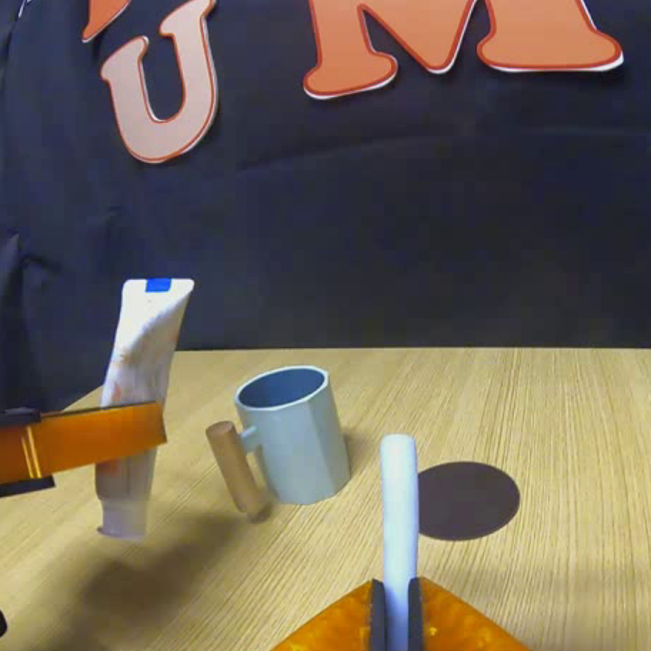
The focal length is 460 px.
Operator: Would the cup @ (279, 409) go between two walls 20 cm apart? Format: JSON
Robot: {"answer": true}
